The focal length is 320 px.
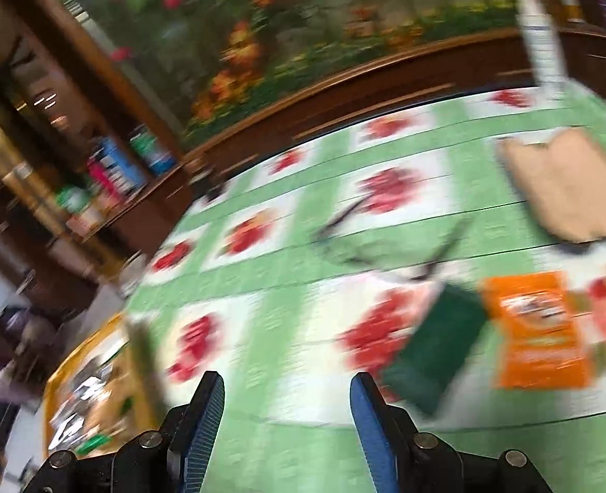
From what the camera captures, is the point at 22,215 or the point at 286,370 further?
the point at 22,215

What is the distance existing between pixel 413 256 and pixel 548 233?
0.412 ft

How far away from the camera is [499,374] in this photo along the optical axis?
147mm

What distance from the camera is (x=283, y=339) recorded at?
270mm

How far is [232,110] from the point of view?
50.44 inches

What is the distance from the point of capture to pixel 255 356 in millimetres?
271

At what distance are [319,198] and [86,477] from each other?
39.4 centimetres

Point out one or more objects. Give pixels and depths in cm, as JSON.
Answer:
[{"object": "dark wooden ledge", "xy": [394, 79], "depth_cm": 101.9}]

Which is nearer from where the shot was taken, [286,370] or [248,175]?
[286,370]

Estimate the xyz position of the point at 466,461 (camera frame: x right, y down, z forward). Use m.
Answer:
(0.046, 0.055, 0.062)

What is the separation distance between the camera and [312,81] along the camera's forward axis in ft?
3.776

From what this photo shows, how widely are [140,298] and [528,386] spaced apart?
1.827ft

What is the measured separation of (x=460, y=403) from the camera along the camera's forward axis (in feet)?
0.518

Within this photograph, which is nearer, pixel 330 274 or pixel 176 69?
pixel 330 274

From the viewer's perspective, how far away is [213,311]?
35.5cm

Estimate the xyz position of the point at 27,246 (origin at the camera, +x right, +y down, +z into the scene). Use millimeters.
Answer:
(-3237, -162, 2716)

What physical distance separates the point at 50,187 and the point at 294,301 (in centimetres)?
221.3

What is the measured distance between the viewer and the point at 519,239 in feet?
0.717
